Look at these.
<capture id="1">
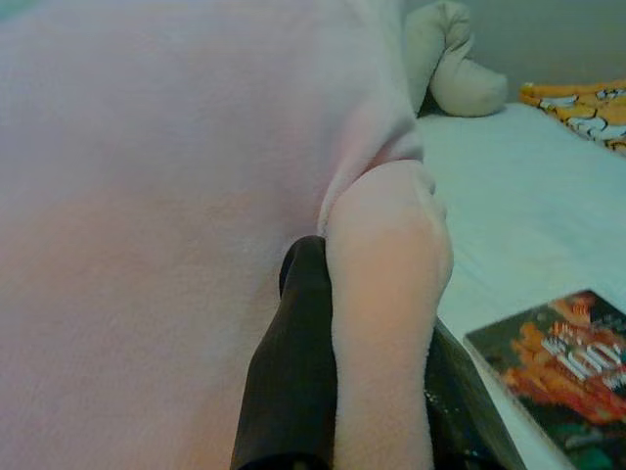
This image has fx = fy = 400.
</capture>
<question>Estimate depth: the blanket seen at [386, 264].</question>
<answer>Approximately 66 mm.</answer>
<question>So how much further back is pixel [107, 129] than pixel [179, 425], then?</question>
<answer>Pixel [107, 129] is farther by 21 mm.</answer>
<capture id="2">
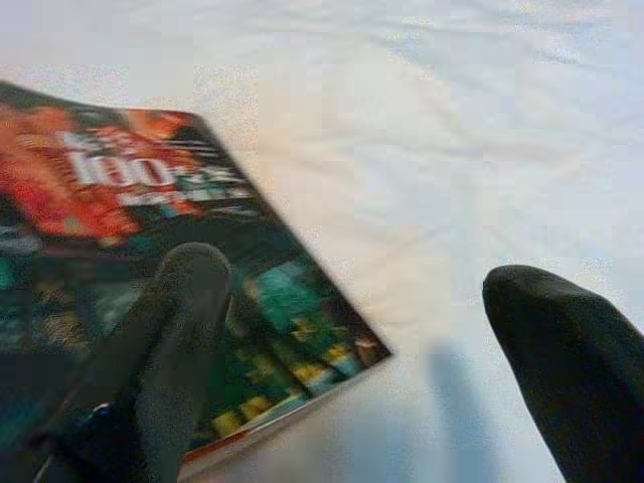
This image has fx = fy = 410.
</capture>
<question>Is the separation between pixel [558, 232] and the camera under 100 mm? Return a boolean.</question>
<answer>False</answer>
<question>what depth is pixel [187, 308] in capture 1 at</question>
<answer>Its depth is about 95 mm.</answer>
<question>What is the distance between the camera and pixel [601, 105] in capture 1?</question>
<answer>It's roughly 991 mm from the lens.</answer>
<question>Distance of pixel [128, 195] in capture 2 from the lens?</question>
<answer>I'd estimate 174 mm.</answer>
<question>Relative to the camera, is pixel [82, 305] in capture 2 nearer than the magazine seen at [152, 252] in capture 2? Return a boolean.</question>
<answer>True</answer>
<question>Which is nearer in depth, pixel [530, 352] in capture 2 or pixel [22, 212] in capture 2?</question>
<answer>Closer: pixel [530, 352] in capture 2</answer>
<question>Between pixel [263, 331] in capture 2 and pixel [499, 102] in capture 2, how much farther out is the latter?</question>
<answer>Roughly 103 mm.</answer>
